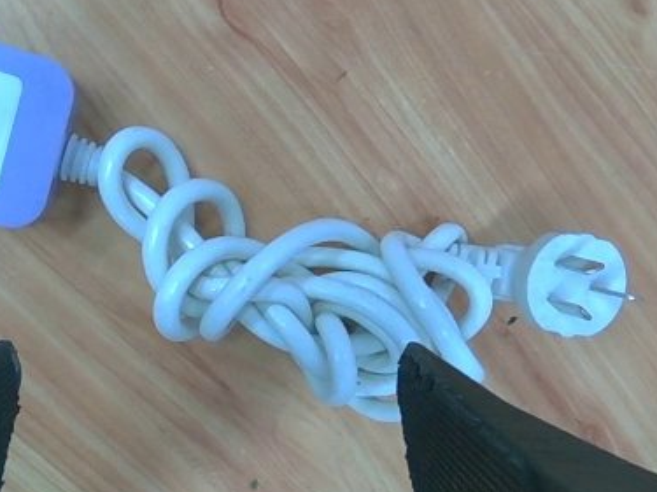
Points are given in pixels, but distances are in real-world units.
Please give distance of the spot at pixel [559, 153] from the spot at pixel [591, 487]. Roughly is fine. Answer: 217 millimetres
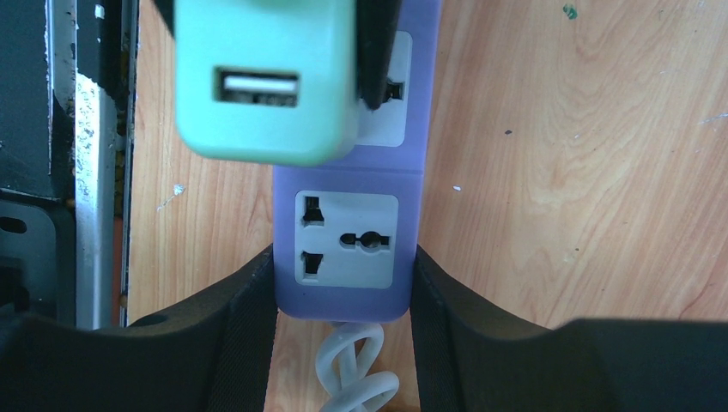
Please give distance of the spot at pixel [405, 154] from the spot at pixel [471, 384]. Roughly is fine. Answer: 71 millimetres
